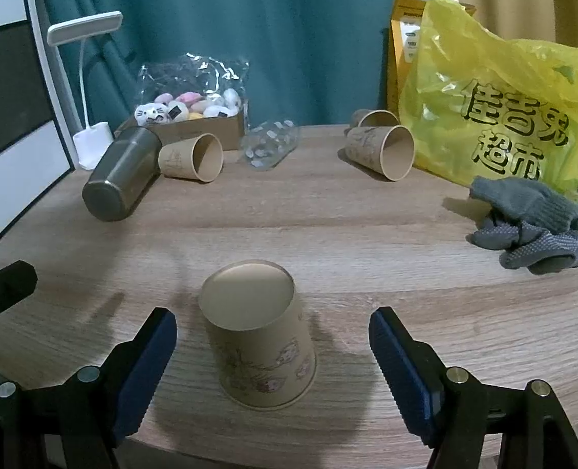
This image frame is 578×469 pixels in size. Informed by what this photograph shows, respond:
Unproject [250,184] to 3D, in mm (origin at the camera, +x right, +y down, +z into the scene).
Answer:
(-54, -70, 434)

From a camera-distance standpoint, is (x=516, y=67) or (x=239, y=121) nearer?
(x=516, y=67)

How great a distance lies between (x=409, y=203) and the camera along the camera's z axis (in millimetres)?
359

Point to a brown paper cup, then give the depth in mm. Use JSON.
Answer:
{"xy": [259, 342], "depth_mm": 150}

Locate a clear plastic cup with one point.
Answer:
[270,143]

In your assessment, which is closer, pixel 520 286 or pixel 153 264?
pixel 520 286

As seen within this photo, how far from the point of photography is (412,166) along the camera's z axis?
429 millimetres

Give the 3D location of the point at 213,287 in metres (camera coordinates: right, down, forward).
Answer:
(-0.042, 0.029, 0.170)

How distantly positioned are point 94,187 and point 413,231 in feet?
1.271

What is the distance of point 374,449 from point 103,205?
0.404m

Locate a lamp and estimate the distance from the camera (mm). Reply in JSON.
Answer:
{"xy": [92, 146], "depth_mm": 563}

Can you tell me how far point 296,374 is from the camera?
0.177 meters

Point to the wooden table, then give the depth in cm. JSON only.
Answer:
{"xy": [380, 229], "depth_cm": 32.6}

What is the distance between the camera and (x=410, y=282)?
0.864ft

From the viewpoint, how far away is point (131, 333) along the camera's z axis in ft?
0.791

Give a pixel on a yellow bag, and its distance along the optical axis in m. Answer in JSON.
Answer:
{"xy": [502, 107], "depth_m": 0.322}

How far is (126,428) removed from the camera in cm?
6.3

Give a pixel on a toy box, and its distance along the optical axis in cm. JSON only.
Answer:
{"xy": [190, 117], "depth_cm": 51.9}

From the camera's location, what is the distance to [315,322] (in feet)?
0.795

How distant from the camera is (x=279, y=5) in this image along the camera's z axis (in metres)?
0.481

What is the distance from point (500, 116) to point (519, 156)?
61mm

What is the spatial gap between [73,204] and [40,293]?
0.218 m

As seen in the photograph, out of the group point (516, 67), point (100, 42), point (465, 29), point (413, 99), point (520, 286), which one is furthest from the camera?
point (100, 42)
